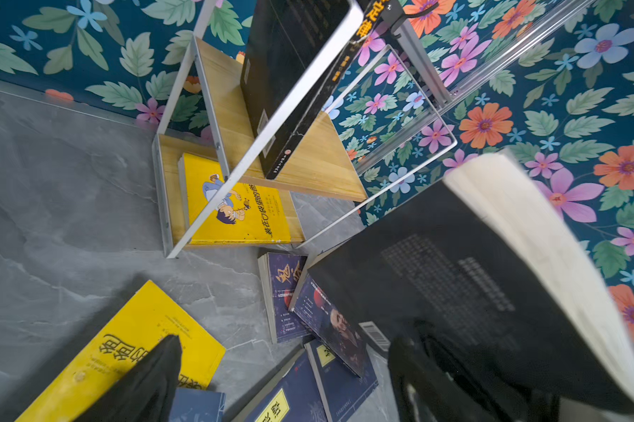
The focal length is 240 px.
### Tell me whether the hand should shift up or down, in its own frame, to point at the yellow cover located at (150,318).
down

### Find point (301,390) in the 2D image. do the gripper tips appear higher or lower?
higher

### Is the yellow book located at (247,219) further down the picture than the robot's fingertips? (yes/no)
no

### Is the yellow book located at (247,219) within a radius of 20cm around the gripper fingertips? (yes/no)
no

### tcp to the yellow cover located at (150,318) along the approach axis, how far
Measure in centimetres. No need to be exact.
15

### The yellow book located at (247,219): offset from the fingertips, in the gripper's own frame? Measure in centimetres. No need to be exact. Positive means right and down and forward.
(-7, 12, 32)

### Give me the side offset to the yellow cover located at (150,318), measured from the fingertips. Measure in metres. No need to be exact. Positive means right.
-0.17

